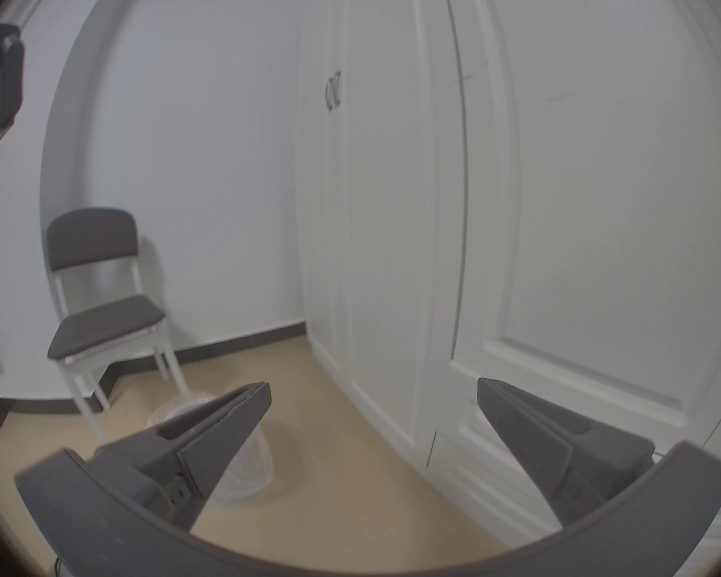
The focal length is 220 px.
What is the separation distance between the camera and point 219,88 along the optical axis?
713 millimetres

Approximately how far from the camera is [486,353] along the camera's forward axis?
29.5 cm

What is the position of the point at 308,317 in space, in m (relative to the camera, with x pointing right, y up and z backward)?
(-0.240, -0.135, -1.028)

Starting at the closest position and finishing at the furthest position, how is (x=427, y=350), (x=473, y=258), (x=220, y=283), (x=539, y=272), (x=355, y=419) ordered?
(x=539, y=272), (x=473, y=258), (x=427, y=350), (x=355, y=419), (x=220, y=283)

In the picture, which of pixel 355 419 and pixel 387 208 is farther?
pixel 355 419

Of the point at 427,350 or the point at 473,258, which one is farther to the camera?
the point at 427,350

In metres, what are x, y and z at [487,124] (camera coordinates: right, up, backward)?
(0.162, 0.208, -0.216)

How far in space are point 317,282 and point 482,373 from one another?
0.647 m

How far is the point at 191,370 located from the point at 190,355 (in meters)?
0.086

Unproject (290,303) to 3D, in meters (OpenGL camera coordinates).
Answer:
(-0.389, -0.084, -1.229)

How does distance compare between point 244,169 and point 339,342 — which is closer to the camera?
point 339,342

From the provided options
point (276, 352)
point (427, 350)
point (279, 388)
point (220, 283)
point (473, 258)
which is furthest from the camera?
point (276, 352)

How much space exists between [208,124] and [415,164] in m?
1.057

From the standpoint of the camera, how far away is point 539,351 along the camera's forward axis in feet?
0.749

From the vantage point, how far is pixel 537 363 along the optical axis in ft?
0.755

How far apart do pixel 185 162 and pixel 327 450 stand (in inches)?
50.10

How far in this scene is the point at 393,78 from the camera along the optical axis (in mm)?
321

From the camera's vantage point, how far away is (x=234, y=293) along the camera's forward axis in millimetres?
1049

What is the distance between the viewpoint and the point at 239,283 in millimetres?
1051

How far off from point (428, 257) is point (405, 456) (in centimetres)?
58.7

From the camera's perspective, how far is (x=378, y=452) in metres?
0.610

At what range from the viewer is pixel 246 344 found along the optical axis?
113.7 centimetres

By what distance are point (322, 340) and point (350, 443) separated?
411mm
